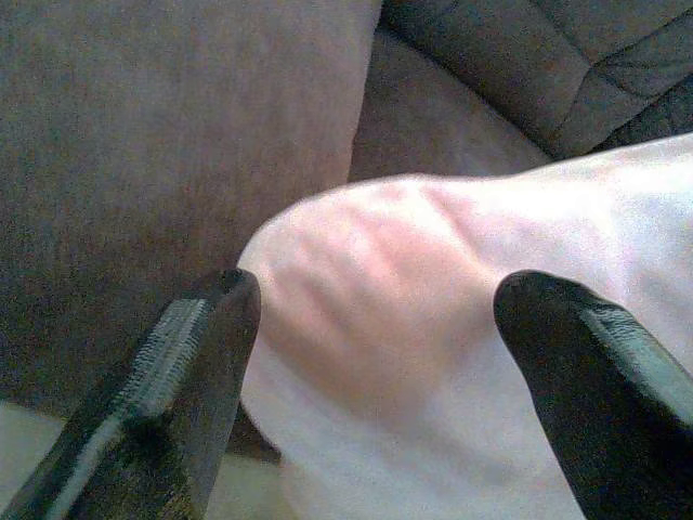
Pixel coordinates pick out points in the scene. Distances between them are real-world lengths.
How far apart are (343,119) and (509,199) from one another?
17.5 cm

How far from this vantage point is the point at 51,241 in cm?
13.5

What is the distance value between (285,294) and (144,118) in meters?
0.096

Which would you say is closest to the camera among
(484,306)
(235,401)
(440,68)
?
(235,401)

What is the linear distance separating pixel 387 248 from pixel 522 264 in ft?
0.115

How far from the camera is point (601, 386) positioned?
0.066m

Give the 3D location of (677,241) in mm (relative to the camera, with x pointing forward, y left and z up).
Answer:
(113, -83, 5)

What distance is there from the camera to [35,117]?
0.137m

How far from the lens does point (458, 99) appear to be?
58.0 cm

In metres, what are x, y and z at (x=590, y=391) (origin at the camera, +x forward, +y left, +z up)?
(0.068, -0.037, -0.021)

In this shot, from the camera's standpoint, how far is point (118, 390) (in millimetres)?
58

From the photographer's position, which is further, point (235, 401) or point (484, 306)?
point (484, 306)

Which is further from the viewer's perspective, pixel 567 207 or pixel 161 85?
pixel 161 85

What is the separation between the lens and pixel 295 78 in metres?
0.235

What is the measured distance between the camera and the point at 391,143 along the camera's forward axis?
17.95 inches

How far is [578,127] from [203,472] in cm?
76.0

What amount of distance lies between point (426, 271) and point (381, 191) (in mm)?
28

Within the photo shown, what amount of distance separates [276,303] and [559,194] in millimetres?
82

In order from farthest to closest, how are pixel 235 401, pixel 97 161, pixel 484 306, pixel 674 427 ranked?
pixel 97 161, pixel 484 306, pixel 235 401, pixel 674 427

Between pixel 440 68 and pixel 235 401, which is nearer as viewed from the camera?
pixel 235 401

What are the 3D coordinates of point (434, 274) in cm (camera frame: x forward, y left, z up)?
(11.2, -2.0, -0.4)

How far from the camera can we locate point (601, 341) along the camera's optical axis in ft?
0.221

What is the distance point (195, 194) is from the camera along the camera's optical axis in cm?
16.6
